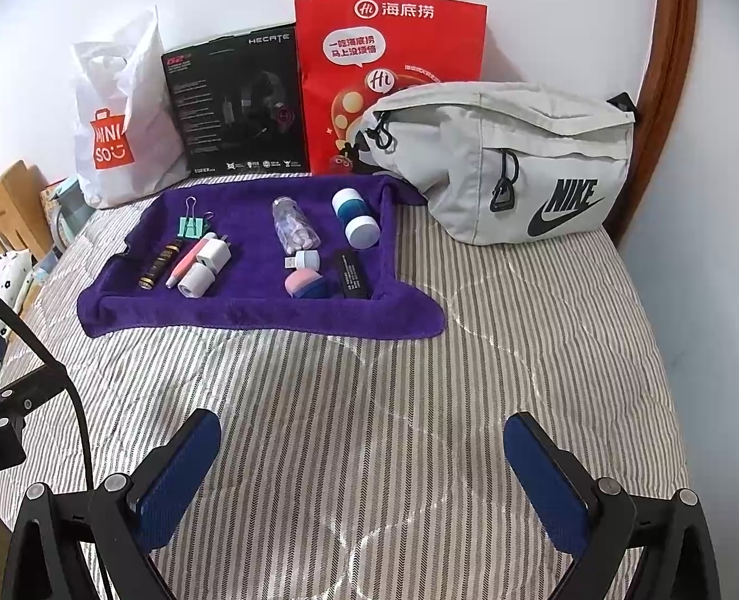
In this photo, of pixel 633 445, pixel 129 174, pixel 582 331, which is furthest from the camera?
pixel 129 174

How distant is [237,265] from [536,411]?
1.111 ft

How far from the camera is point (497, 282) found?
0.345 meters

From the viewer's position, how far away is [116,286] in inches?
12.11

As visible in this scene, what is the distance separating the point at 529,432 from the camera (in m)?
0.089

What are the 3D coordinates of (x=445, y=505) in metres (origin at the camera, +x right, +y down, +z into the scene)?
(0.057, 0.150, 0.207)

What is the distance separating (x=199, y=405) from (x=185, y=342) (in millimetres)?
74

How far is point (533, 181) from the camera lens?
30.8 centimetres

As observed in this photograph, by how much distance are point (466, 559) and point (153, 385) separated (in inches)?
12.25

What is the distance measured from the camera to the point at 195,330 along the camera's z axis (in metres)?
0.303

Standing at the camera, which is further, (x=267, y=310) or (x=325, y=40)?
(x=325, y=40)

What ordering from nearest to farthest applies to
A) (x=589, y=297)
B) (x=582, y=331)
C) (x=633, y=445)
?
1. (x=633, y=445)
2. (x=582, y=331)
3. (x=589, y=297)

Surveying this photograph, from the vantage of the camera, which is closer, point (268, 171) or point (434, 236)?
point (434, 236)

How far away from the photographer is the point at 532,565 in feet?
0.553

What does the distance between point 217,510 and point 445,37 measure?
0.531 metres

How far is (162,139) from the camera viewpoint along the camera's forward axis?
0.410 m

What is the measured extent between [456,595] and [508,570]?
0.043 meters

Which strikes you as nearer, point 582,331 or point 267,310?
point 267,310

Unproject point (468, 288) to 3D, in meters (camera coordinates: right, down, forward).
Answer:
(0.104, -0.012, 0.339)

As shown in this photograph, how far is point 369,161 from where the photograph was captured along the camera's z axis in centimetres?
43.8

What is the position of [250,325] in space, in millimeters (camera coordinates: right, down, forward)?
(-110, 23, 295)

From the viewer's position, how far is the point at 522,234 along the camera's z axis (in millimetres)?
353

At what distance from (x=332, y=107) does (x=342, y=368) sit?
0.327 meters
